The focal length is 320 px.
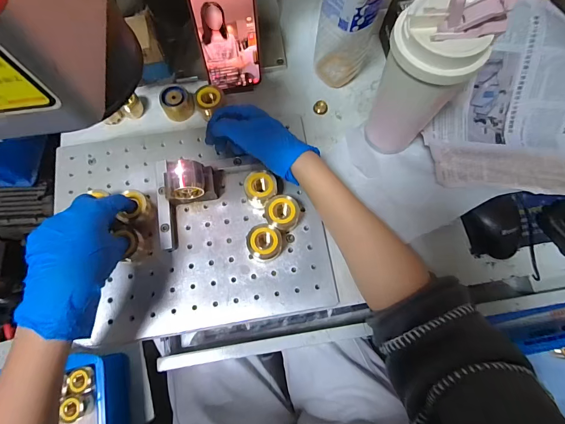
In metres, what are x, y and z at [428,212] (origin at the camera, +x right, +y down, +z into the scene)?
(0.185, 0.000, 0.406)

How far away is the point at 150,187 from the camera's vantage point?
0.429 meters

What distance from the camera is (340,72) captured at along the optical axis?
483 mm

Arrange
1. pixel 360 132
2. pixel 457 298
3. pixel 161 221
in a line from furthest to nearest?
pixel 360 132 → pixel 161 221 → pixel 457 298

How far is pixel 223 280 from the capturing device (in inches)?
15.51

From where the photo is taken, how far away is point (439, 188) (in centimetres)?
40.7

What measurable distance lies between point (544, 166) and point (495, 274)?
170mm

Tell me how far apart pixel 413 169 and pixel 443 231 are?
0.090m

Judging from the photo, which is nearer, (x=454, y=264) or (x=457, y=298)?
(x=457, y=298)

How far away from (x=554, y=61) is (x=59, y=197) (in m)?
0.675

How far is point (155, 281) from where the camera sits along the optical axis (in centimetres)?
39.4

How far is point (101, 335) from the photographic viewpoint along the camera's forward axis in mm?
373

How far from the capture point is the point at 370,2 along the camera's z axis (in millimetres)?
346

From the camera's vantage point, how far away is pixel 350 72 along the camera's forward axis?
1.582ft

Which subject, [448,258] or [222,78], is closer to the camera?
[448,258]

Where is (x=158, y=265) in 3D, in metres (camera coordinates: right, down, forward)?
(-0.155, 0.067, 0.400)

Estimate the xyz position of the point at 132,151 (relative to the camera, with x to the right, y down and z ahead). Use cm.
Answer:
(-20.8, -8.3, 44.5)

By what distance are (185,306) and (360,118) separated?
0.347 metres

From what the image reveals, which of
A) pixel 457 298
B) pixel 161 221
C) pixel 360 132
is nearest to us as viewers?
pixel 457 298

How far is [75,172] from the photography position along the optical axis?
43.5 cm

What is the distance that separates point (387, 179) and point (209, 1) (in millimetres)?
302

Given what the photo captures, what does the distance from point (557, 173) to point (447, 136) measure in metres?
0.158
